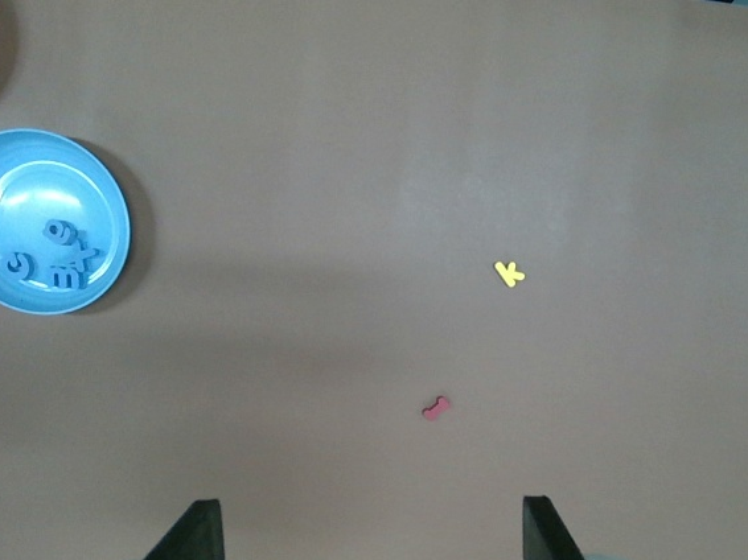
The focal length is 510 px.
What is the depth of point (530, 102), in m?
0.571
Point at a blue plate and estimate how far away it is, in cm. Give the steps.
Position in the image: (56, 230)
Endpoints: (56, 135), (56, 313)
Span in the image = 313 - 135 = 178 px
Actual span ~ 19.3 cm
Distance from the camera = focal length * actual span / span in the image = 510 * 19.3 / 178 = 55.3 cm
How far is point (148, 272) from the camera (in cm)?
58.6
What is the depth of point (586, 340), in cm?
61.6
